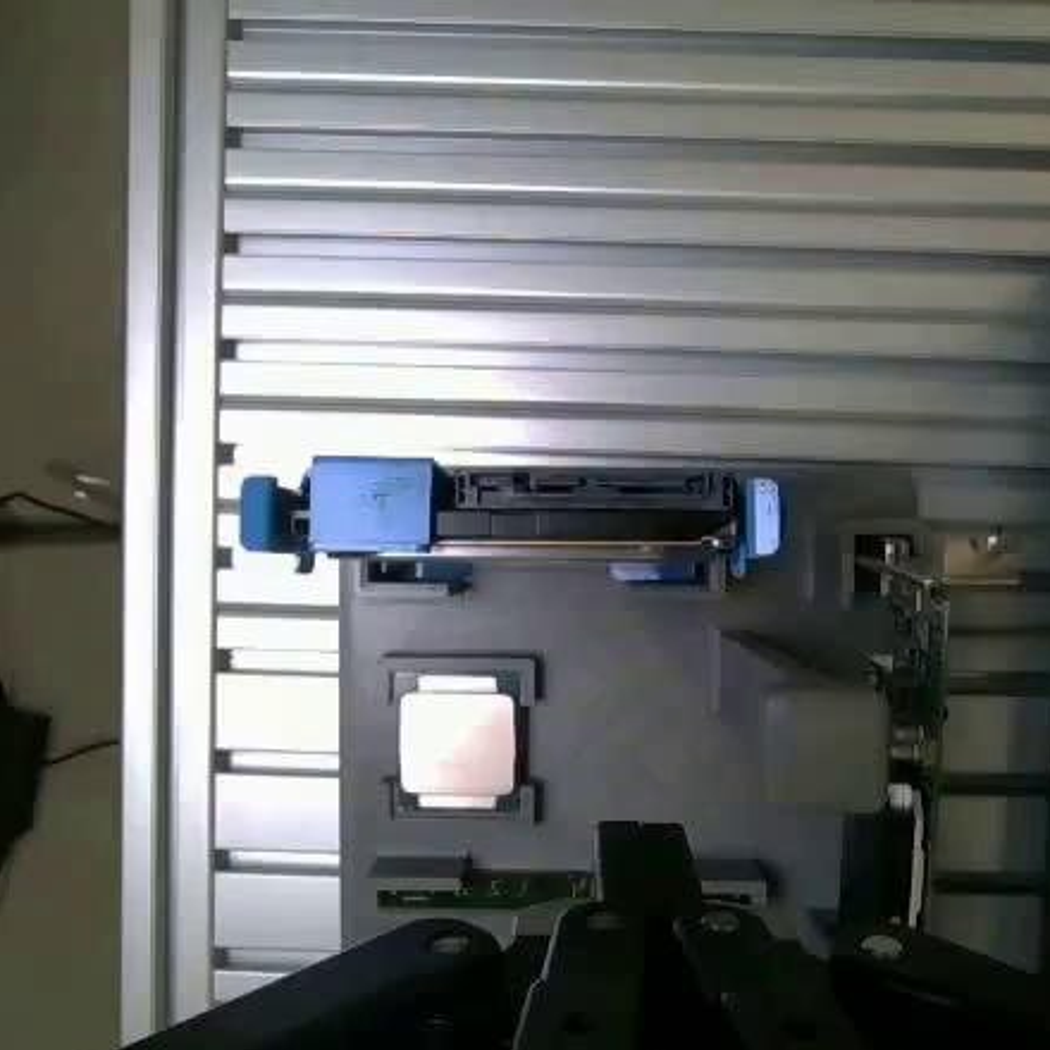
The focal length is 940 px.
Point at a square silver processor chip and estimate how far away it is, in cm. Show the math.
Position in the image: (454, 733)
Edge pixels: (399, 748), (514, 748)
Span in pixels = 514 - 399 = 115 px
Physical span ≈ 4.2 cm
Depth = focal length · physical span / span in pixels = 940 · 4.2 / 115 = 34.3 cm
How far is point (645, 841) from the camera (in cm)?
14.4
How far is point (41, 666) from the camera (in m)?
1.226
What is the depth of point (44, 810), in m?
1.235
